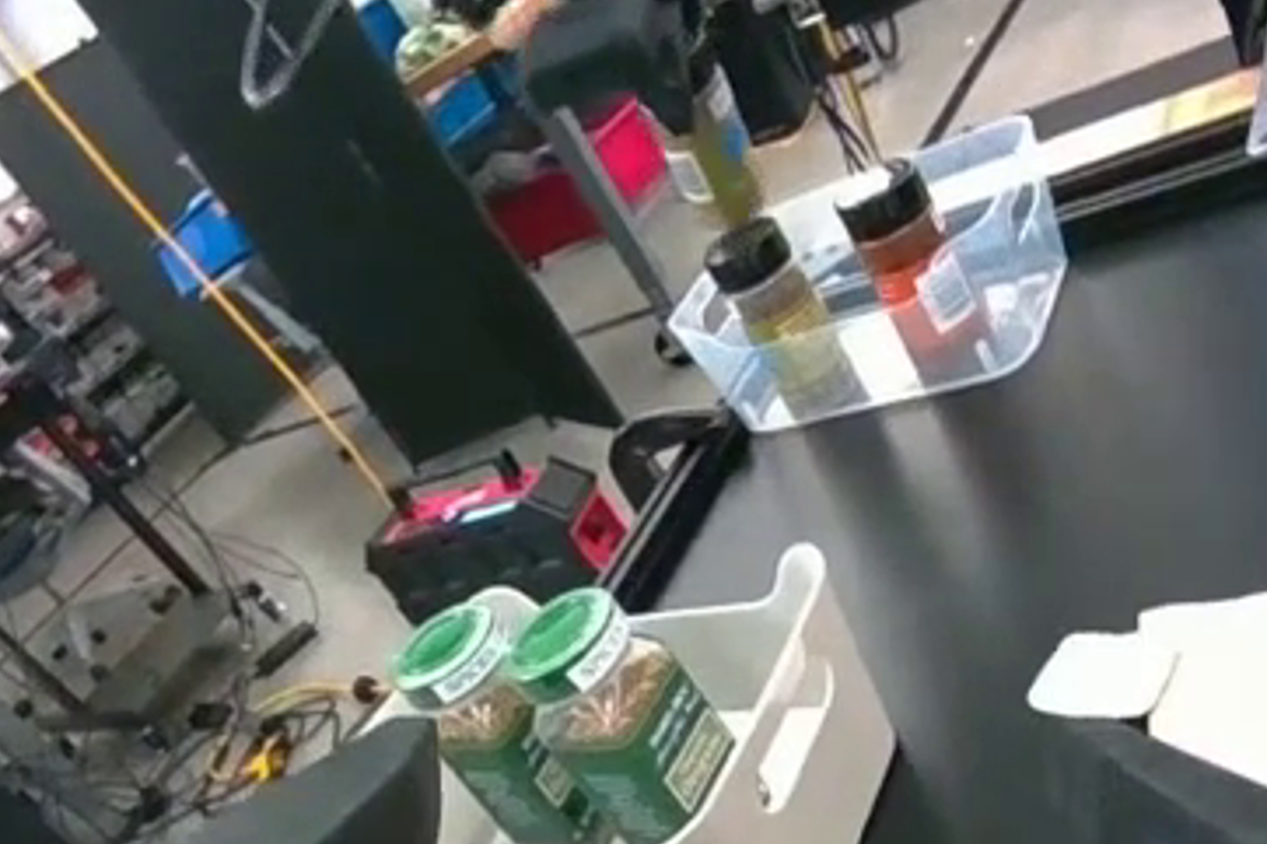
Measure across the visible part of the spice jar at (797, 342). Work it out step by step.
Real span ≈ 11.2 cm
Endpoints: (732, 229), (836, 408)
Span in pixels = √((836 - 732)² + (408 - 229)²) = 207 px
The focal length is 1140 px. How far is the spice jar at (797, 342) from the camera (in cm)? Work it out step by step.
Depth = focal length · real span / span in pixels = 1140 · 11.2 / 207 = 61.7 cm
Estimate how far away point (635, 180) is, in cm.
320.5
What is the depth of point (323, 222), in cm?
304.8
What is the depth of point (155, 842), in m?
2.684
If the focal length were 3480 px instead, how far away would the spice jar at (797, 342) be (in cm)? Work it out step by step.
Depth = focal length · real span / span in pixels = 3480 · 11.2 / 207 = 188.3 cm
